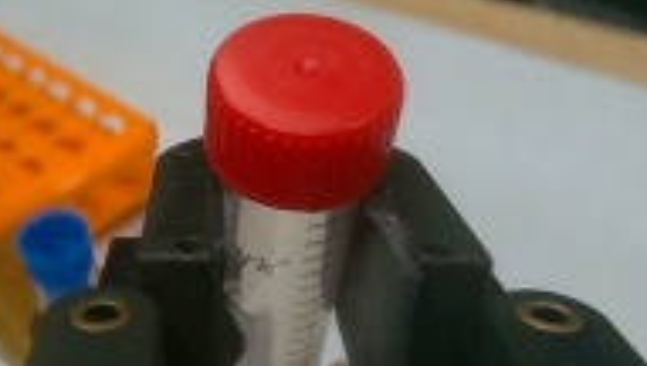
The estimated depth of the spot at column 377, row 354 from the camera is 8 centimetres.
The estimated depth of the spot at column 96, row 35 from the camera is 49 centimetres.
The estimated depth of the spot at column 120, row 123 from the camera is 34 centimetres.
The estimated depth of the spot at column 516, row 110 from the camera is 42 centimetres.
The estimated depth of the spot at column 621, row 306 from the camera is 31 centimetres.
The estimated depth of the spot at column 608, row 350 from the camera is 7 centimetres.
